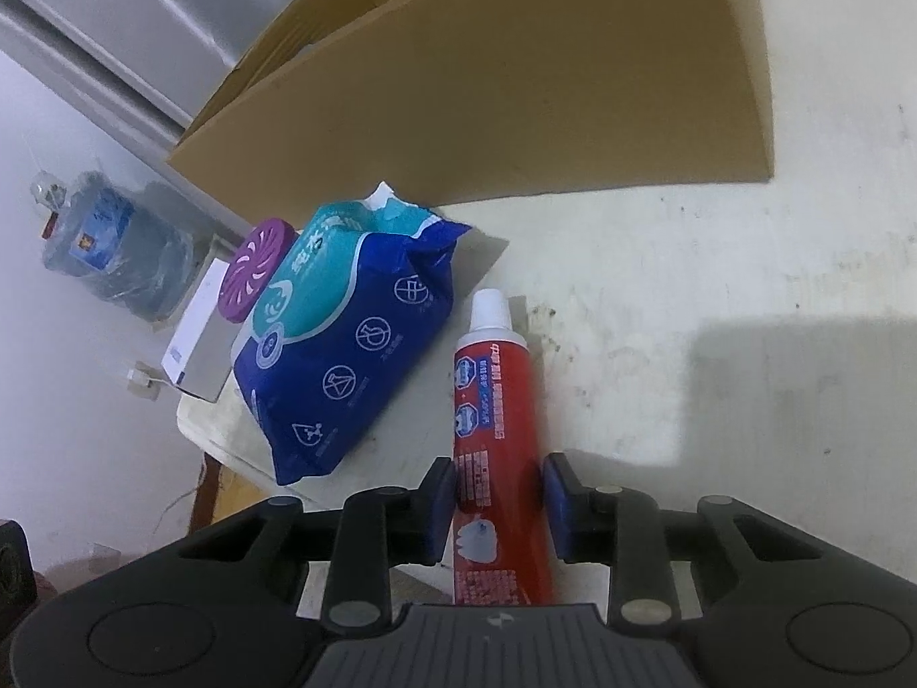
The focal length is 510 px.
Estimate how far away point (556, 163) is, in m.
0.204
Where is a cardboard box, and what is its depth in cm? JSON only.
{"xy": [499, 44], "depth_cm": 14.8}
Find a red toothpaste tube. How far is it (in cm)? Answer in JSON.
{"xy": [499, 525], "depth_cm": 13.1}
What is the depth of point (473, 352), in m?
0.158
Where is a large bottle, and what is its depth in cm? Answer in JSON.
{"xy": [138, 262], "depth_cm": 89.0}
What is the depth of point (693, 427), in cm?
15.4
